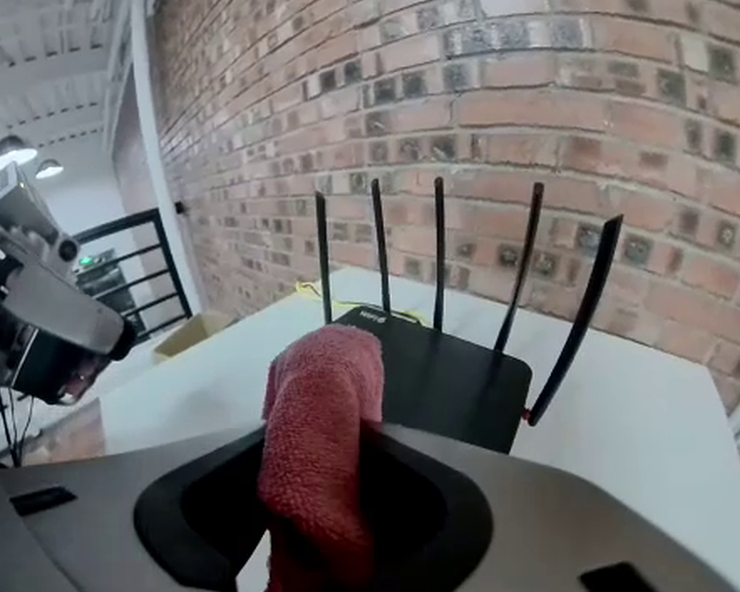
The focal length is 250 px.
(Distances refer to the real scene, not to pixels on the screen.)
Operator: Distance between point [218, 360] and point [206, 196] please
Robot: Straight line: 1.096m.
Operator: distance from camera to point [404, 246]?
Robot: That's 0.557m.
Operator: What distance separates point [200, 362] from the camera?
Robot: The camera is 0.333m from point [200, 362].
Operator: I want to know how far point [226, 186] is from the camera.
Robot: Looks like 0.897m.
Operator: Which of point [414, 442] and point [218, 360] is the camera farther from?
Robot: Point [218, 360] is further.
Operator: How far is point [206, 196] from me, looking through this camera?
Robot: It's roughly 1.046m from the lens.
Operator: Find the depth of point [181, 308].
Robot: The depth is 1.536m.
Operator: Distance between point [226, 186] and point [404, 246] please
Robot: About 0.829m, straight-line.
